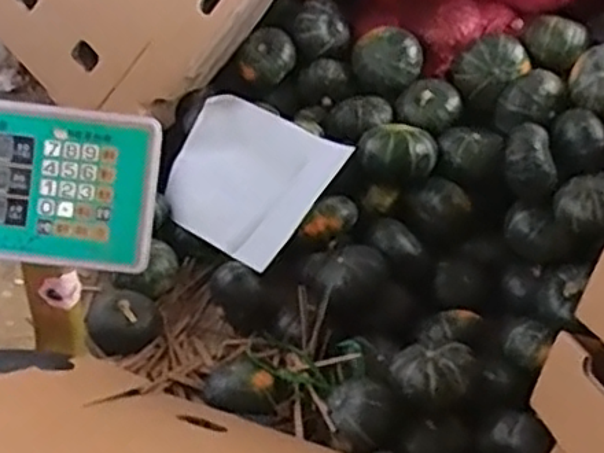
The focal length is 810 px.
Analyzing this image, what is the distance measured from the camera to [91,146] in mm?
779

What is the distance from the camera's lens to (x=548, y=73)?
3.695 ft

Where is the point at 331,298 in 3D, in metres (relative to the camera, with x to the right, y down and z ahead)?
(0.037, 0.090, 1.015)

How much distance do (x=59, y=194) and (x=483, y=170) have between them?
611mm

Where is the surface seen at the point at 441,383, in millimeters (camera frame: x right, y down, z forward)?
(153, 173, 901)

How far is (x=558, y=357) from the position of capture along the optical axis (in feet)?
2.709

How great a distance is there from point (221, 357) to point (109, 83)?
0.492 meters

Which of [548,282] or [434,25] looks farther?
[434,25]

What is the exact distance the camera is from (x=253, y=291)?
40.89 inches

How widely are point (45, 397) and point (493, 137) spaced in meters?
0.698

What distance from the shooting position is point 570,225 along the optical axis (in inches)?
40.47

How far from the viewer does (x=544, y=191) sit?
1.073 m

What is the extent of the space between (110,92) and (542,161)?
2.122ft

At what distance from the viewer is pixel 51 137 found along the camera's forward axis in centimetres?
77.1

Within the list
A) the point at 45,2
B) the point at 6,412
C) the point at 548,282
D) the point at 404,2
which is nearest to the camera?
the point at 6,412

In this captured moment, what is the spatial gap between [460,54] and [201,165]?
419 mm

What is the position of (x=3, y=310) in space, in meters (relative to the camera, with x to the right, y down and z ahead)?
(-0.400, 0.113, 1.077)

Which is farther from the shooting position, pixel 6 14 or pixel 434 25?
pixel 6 14

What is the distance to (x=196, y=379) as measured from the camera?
1002mm

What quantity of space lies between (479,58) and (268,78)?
1.034 ft

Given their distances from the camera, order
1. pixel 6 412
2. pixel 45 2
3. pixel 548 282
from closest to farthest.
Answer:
pixel 6 412 → pixel 548 282 → pixel 45 2

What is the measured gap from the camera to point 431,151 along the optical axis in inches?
43.77

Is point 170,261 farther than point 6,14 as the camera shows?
No
